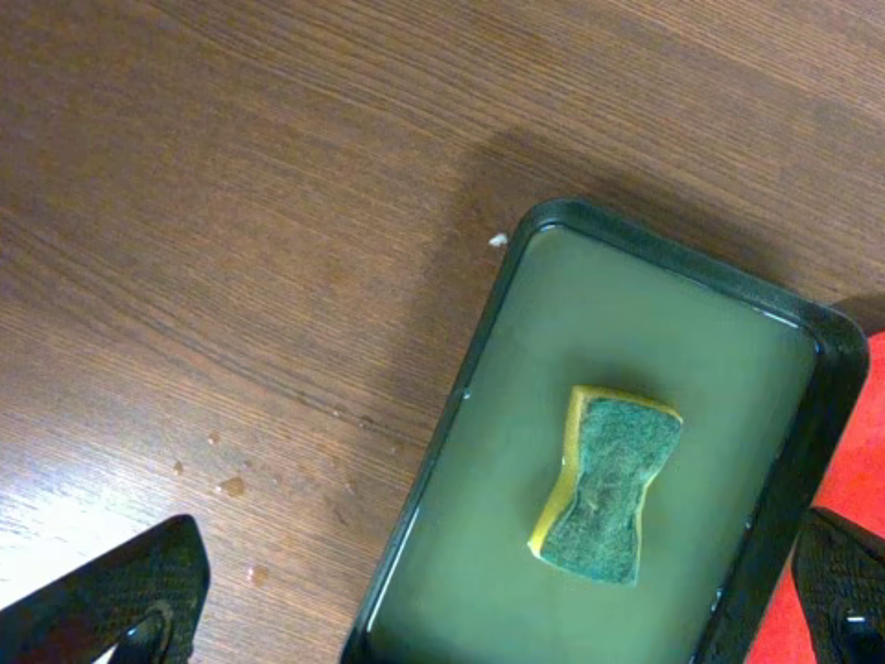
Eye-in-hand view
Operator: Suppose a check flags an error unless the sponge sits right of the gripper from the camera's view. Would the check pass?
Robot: yes
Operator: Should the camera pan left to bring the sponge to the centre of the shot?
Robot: no
